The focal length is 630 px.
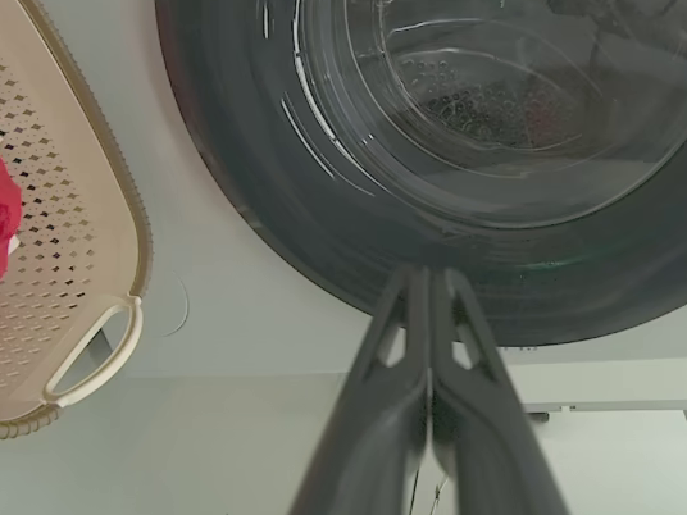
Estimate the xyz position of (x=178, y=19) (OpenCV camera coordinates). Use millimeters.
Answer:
(-106, -155, 421)

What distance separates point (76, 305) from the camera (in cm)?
45.9

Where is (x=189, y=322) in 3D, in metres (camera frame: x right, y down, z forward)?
(-0.131, 0.055, 0.576)

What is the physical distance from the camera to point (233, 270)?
53.7 centimetres

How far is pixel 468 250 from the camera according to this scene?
46.4 centimetres

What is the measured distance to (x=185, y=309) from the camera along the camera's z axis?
571 millimetres

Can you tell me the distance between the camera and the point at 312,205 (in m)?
0.475

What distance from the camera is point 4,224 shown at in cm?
34.8

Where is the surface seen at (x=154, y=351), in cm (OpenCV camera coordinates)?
(-16.6, 8.4, 60.3)

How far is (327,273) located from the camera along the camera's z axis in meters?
0.486

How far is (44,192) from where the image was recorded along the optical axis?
48.1cm

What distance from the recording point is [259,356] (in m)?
0.580
